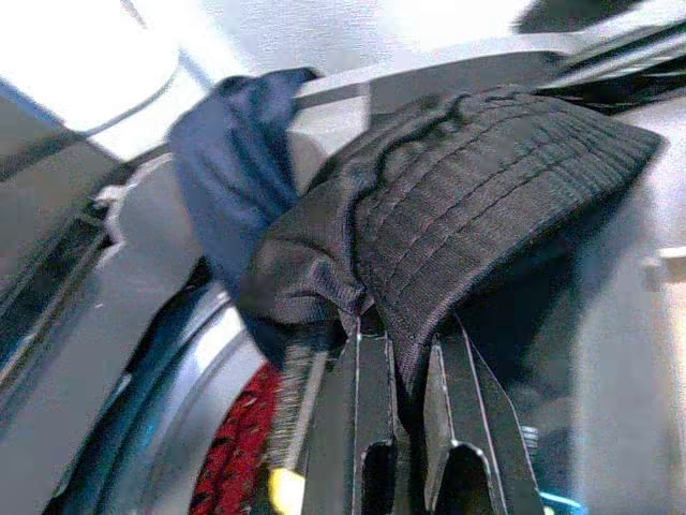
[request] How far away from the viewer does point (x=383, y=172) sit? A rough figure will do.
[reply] 0.11 m from the camera.
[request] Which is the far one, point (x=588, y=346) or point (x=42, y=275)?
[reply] Point (x=42, y=275) sits farther back.
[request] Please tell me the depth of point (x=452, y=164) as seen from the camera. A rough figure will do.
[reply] About 0.10 m from the camera.
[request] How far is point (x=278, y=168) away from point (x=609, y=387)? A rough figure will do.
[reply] 0.21 m or so.
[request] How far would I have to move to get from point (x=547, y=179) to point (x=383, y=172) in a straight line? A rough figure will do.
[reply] Best guess: 0.04 m.
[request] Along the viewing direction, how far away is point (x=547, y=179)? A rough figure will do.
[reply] It's about 0.09 m away.
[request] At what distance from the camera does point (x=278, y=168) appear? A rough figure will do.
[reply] About 0.26 m from the camera.
